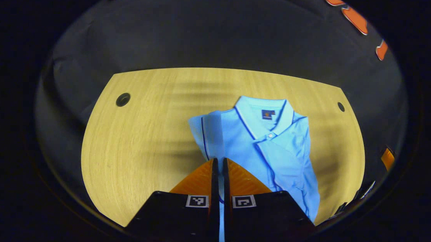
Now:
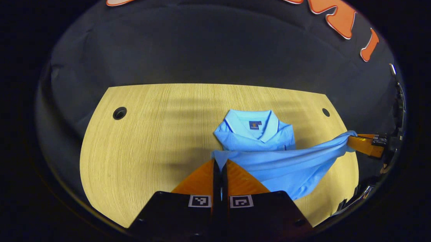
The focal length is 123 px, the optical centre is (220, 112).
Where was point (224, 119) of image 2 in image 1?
[234, 106]
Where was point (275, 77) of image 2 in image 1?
[290, 64]
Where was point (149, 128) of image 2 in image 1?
[152, 115]
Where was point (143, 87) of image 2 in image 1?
[149, 72]
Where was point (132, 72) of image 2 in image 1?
[136, 57]
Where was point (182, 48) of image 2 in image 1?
[189, 30]
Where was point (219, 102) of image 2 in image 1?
[230, 87]
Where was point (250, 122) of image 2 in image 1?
[263, 111]
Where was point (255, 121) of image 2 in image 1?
[268, 110]
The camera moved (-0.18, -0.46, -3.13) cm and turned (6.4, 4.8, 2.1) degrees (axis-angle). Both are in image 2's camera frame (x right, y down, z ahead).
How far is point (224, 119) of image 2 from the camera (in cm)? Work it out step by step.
Match in image 1: (234, 106)
Lens distortion: small
Without the rotation = (234, 106) rotated by (-6.4, -4.8, -2.1) degrees = (224, 119)
Shift in x = 224 - 224 = 0 px, too small to triangulate
Depth ~ 34.4 cm
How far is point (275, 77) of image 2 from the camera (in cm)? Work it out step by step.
Match in image 1: (290, 64)
Lens distortion: too large to triangulate
Depth ~ 40.6 cm
